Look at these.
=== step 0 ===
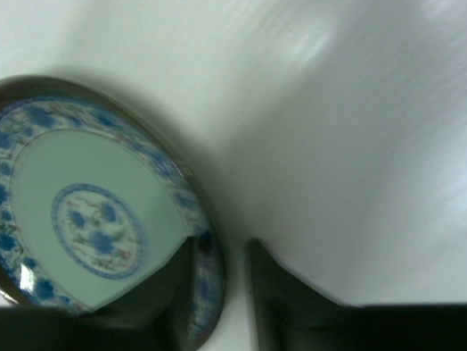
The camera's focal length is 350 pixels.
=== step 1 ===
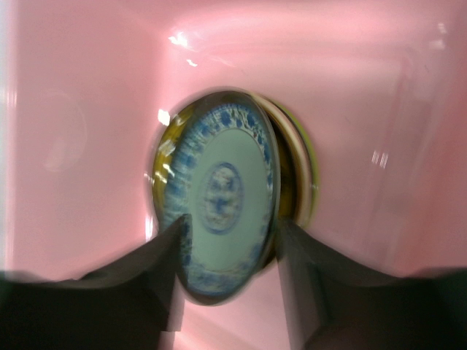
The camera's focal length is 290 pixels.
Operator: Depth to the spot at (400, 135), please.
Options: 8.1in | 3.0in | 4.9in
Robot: 8.1in
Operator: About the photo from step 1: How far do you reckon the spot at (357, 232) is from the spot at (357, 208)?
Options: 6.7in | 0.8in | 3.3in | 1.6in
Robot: 0.8in
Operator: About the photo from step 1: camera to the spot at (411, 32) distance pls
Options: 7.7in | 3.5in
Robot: 7.7in
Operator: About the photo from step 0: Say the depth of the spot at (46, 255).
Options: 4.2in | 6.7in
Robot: 6.7in
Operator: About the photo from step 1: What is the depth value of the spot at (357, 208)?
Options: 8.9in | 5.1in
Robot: 8.9in
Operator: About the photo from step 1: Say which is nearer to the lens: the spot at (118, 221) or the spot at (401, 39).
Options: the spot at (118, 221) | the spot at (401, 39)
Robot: the spot at (401, 39)
